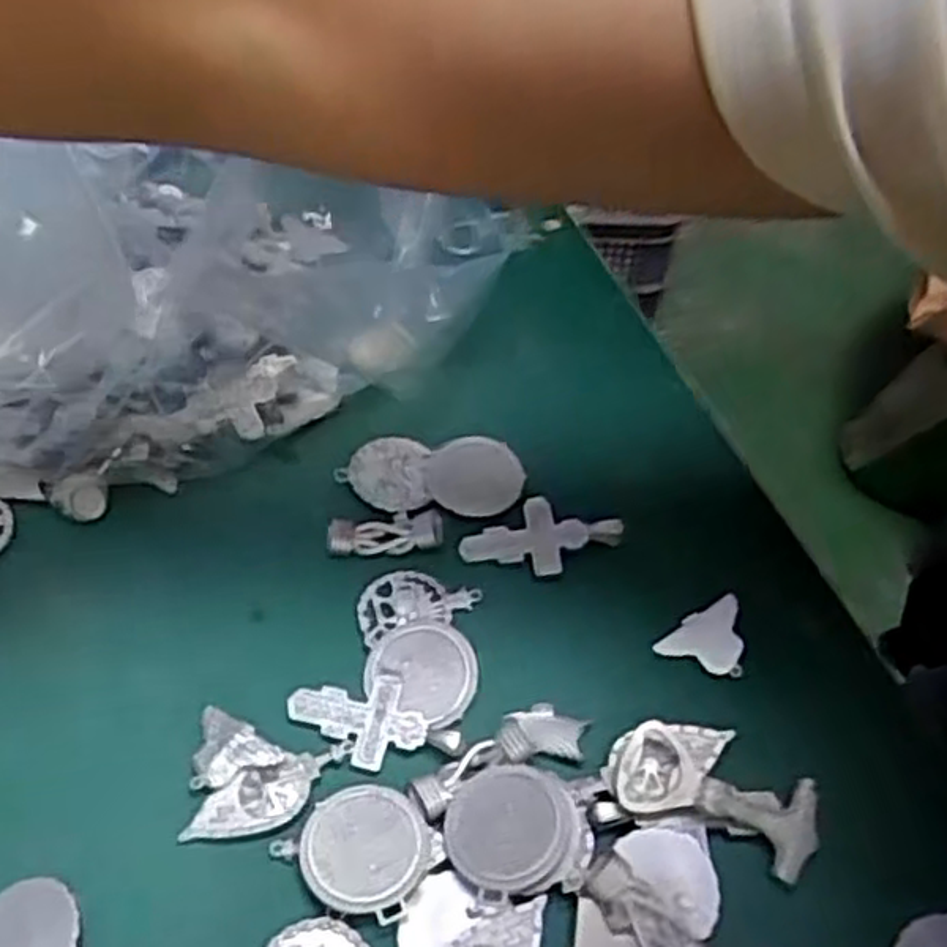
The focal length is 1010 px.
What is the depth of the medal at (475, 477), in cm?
42.2
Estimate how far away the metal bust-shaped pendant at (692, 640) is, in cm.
37.9
